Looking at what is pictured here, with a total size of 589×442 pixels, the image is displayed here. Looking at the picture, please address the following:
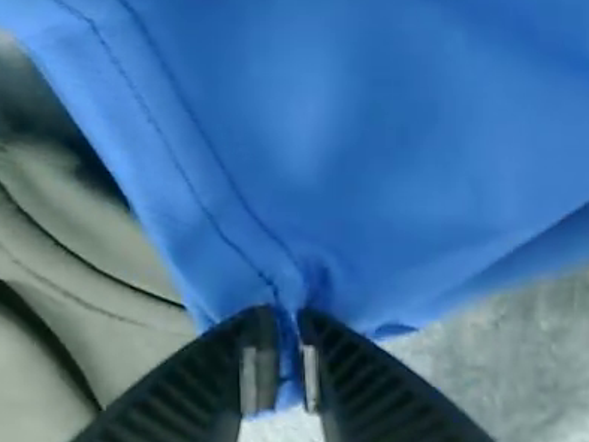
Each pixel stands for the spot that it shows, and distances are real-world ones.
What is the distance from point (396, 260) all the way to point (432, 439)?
0.188ft

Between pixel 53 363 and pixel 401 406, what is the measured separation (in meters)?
0.09

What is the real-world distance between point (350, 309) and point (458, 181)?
0.04 meters

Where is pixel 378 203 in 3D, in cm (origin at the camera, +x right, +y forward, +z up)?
(1.8, 14.1, 0.4)

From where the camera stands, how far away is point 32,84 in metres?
0.14

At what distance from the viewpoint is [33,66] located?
0.14 meters

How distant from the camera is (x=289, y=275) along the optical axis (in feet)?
0.46

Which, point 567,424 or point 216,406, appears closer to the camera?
point 216,406

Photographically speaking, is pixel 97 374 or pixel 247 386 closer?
pixel 247 386

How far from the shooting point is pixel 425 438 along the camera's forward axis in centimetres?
9.4

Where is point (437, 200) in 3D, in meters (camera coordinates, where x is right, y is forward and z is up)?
(0.030, 0.141, 0.004)

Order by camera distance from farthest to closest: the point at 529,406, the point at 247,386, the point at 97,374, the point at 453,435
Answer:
1. the point at 529,406
2. the point at 97,374
3. the point at 247,386
4. the point at 453,435

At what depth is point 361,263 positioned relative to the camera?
14.6 centimetres

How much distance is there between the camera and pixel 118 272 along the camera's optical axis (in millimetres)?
141

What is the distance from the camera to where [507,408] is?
0.22 meters

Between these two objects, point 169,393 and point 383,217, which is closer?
point 169,393

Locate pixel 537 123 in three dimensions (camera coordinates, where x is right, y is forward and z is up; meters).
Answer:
(0.049, 0.134, 0.020)

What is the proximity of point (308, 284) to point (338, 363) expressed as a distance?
32 millimetres

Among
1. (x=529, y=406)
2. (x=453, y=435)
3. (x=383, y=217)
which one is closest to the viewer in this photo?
(x=453, y=435)

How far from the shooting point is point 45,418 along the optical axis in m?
0.17

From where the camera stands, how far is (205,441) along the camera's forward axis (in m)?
0.10

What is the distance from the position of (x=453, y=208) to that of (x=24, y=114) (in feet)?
0.31

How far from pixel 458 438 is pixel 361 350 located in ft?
0.09
